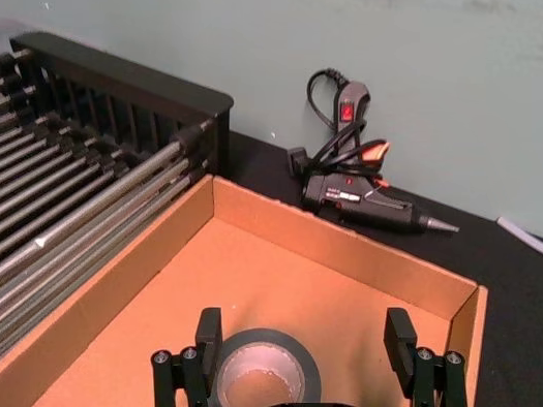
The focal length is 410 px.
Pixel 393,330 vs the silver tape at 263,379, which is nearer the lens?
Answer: Pixel 393,330
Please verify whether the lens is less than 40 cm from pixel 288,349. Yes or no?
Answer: Yes
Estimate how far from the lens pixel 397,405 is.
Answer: Roughly 8.7 in
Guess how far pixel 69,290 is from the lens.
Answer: Roughly 8.7 in
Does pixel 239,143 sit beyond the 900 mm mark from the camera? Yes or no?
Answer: No
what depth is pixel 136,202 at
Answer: Roughly 9.6 in
